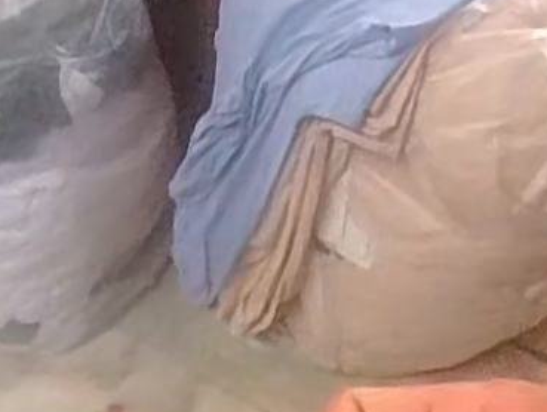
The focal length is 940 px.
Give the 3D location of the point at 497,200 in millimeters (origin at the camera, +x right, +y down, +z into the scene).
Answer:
(236, -6, 1008)

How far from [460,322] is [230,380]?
0.346 metres

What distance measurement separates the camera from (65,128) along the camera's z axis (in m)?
1.136

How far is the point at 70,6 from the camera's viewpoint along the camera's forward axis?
1.075 metres

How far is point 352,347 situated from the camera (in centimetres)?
118.5

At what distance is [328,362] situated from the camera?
1.220 metres

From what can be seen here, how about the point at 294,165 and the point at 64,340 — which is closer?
the point at 294,165

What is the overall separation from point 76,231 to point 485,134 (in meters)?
0.529

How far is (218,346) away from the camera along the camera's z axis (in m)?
1.333

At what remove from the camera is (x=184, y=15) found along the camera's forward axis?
49.27 inches

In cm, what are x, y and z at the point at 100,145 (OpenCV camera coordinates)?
(-21.8, -7.6, 117.3)

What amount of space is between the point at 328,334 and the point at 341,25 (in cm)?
38.4

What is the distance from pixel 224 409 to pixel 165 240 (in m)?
0.245

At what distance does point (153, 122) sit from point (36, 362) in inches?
14.22

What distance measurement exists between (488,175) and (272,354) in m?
0.448

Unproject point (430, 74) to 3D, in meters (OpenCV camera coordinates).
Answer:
(0.165, -0.138, 0.990)

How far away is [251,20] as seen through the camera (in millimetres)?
1105

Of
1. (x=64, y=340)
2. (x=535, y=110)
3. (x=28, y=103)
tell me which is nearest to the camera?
(x=535, y=110)

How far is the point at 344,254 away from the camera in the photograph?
1.148 metres

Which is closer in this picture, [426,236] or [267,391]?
[426,236]

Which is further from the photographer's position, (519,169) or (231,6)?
(231,6)

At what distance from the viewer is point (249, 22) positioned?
1107mm

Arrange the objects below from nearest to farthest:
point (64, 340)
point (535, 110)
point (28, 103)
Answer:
point (535, 110), point (28, 103), point (64, 340)
